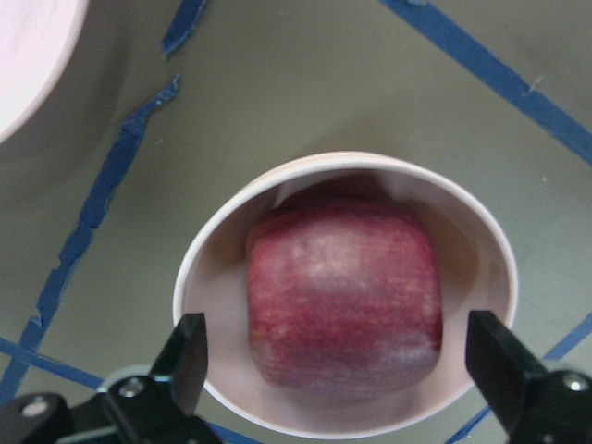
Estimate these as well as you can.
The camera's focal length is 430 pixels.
**Question:** Is the gripper's aim off the bowl at pixel (x=477, y=272) by no more than 3 cm? Return JSON.
**Answer:** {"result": false}

**Question:** The apple at pixel (x=344, y=284) is the target. How far do I shift sideways and vertically to align? Give it in centimetres. Return JSON. Count right and down as positive.
**Answer:** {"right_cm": 0.2, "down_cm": -2.4}

**Question:** Compute the depth of the bowl at pixel (x=477, y=272) in camera coordinates. Give it in centimetres. Return JSON.
**Answer:** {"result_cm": 15.8}

